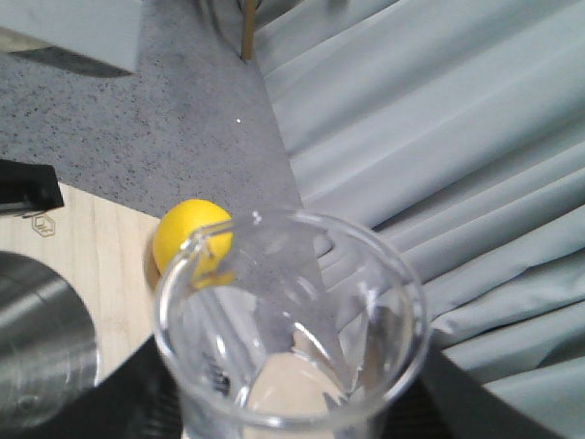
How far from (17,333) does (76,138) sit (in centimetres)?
31.0

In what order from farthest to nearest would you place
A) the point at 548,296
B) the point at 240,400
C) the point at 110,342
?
1. the point at 548,296
2. the point at 110,342
3. the point at 240,400

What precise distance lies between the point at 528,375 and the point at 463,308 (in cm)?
9.7

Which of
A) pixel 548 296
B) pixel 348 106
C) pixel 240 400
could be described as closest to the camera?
pixel 240 400

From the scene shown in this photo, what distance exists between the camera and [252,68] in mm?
858

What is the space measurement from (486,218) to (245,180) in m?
0.309

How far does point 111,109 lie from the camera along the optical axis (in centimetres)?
45.1

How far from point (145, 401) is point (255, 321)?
48mm

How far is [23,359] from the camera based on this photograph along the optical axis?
11.9cm

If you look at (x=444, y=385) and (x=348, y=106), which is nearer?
(x=444, y=385)

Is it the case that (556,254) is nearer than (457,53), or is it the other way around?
(556,254)

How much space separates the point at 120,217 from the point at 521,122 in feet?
1.696

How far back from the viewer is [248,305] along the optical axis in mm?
118

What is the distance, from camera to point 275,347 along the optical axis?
0.428ft

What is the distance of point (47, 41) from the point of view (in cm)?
10.4

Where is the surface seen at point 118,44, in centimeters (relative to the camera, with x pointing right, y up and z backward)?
(-4.6, 4.6, -12.5)

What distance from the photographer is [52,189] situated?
0.194m

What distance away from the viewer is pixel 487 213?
59.8 cm

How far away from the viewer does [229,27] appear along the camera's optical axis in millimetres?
859

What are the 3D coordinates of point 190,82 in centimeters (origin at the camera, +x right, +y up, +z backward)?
(-13.4, 18.1, -62.1)

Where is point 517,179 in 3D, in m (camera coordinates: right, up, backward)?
(0.280, 0.049, -0.593)

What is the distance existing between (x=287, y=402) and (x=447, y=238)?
52.5cm

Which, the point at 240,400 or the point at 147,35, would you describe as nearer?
the point at 240,400
